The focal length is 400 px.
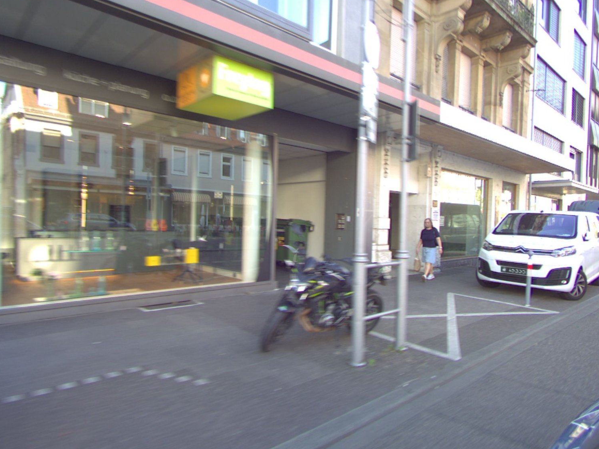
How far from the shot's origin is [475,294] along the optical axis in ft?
28.2

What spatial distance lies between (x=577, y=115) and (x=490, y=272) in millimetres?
20641

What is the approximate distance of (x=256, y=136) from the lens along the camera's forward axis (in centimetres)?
779

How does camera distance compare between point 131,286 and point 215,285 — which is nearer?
point 131,286

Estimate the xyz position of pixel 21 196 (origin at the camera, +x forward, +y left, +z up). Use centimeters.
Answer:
(905, 671, 64)

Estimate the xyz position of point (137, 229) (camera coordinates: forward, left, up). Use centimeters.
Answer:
(886, 374, -11)

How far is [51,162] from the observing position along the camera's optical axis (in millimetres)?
9873

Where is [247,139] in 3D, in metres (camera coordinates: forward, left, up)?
(7.83, 1.04, 1.63)

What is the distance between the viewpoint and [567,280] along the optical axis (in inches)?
337

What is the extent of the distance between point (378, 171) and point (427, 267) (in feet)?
8.66

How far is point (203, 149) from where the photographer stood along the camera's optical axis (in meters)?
9.74

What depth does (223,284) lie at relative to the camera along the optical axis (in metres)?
6.96

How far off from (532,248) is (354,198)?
3795 millimetres

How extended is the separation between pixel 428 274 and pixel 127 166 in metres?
8.75

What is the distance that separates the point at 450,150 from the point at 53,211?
38.0 feet

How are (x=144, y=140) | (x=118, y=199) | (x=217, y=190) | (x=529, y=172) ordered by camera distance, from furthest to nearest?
(x=529, y=172) → (x=217, y=190) → (x=118, y=199) → (x=144, y=140)

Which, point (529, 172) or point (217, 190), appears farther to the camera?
point (529, 172)

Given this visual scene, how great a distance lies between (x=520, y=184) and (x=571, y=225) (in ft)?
29.7

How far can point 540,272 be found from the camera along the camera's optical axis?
8621 mm

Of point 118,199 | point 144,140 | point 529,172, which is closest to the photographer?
point 144,140

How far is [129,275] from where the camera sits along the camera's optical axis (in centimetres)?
825

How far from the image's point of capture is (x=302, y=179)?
1124cm

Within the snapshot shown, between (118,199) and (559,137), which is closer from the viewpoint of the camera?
(118,199)
